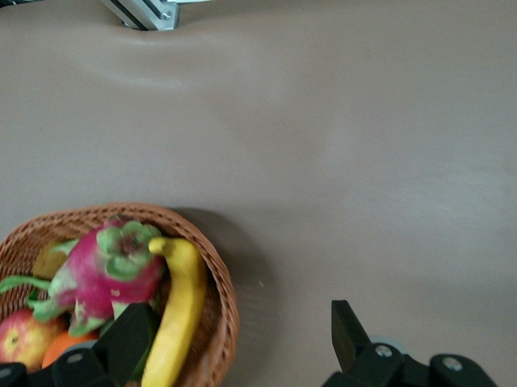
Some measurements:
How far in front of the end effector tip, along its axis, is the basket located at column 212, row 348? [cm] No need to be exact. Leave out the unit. 15
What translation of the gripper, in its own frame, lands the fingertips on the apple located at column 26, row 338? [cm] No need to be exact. left: 24 / down: 12 / forward: 16
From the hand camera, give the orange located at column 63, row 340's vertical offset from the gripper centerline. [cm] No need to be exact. down: 12
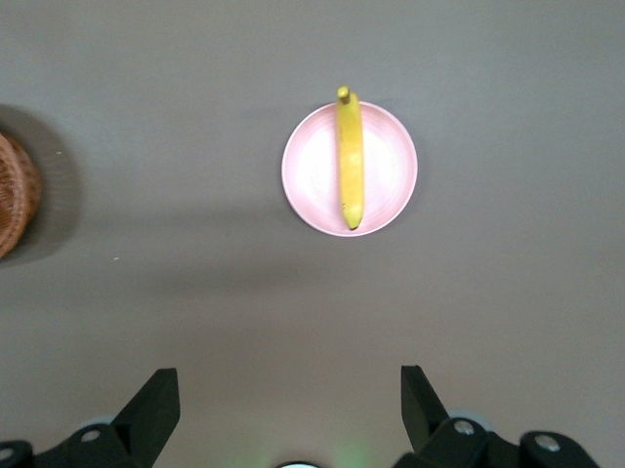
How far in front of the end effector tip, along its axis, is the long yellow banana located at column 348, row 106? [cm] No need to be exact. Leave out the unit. 35
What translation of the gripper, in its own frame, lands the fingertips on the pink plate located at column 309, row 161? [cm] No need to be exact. right: 1 / up: 12 / forward: 42
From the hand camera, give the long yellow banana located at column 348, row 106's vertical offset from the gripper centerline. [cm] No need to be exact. up: 19
